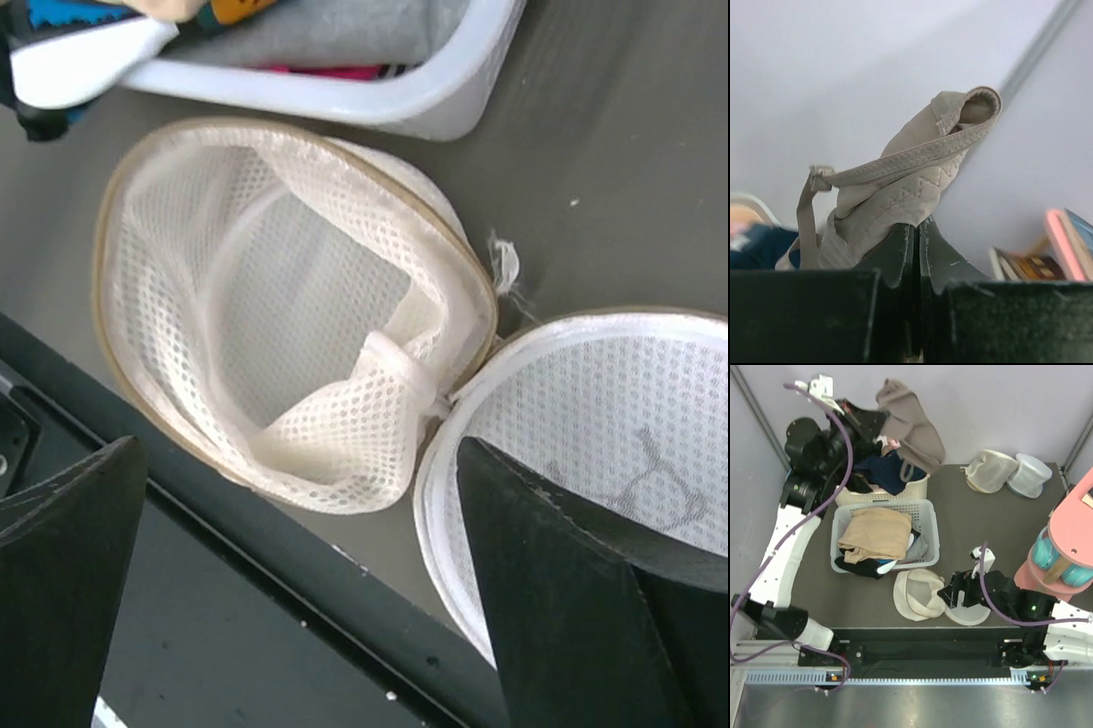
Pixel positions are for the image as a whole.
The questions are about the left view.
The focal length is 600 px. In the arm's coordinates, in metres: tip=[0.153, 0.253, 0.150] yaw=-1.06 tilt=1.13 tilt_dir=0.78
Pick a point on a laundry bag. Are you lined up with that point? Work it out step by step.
Laundry bag: at (285, 325)
Spot straight below the gripper: (439, 464)
Gap right in the image ≈ -0.071 m
Gap up in the image ≈ 0.067 m
Image right, in the arm's axes = (cos(yaw), sin(yaw)) = (cos(-1.06), sin(-1.06)) = (0.489, -0.872)
Image up, in the arm's axes = (-sin(yaw), cos(yaw)) = (0.872, 0.489)
Move = gap right × image right + gap up × image up = -0.071 × (0.489, -0.872) + 0.067 × (0.872, 0.489) = (0.024, 0.095) m
New position = tip + move = (0.153, 0.253) + (0.024, 0.095) = (0.177, 0.348) m
Length of the move = √(0.024² + 0.095²) = 0.098 m
Lined up (within 0.02 m)? 0.098 ≥ 0.02, so no
